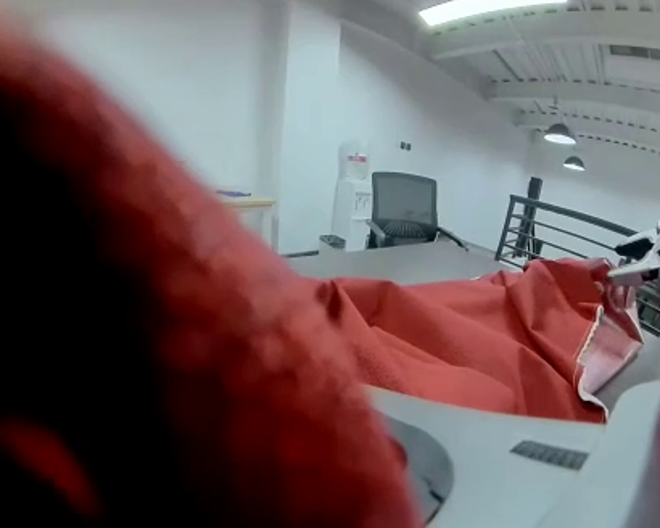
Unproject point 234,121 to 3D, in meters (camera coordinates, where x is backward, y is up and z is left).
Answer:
(-1.844, 1.260, 0.818)

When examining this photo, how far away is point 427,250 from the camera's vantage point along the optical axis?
699 mm

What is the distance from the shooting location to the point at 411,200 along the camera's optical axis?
5.246ft

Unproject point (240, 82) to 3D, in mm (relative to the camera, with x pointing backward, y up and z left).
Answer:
(-1722, 1583, 741)

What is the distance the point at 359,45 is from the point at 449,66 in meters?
1.659

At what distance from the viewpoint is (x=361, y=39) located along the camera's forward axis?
2077mm

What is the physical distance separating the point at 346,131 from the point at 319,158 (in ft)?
1.868

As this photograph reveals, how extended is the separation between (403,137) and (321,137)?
53.09 inches

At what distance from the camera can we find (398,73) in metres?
2.482

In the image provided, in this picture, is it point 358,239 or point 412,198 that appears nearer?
point 412,198

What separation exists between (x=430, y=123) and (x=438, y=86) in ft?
1.850

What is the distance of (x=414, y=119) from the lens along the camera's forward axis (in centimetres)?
288.2

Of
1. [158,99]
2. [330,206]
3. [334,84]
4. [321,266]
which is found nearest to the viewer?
[321,266]

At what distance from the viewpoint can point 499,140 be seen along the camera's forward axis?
409.8 cm

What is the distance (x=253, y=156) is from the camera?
6.796ft

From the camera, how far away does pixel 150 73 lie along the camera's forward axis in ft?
4.258

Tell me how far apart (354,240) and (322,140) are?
1121 millimetres

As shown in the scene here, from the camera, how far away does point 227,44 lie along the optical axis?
1.509 metres

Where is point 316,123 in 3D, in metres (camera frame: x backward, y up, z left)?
(-2.054, 1.301, 0.104)

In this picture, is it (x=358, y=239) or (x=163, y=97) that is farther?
(x=358, y=239)

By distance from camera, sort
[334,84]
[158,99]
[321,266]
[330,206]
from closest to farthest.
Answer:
[321,266] < [158,99] < [334,84] < [330,206]

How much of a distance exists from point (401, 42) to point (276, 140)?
2116 mm

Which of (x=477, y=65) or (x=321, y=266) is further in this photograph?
(x=477, y=65)
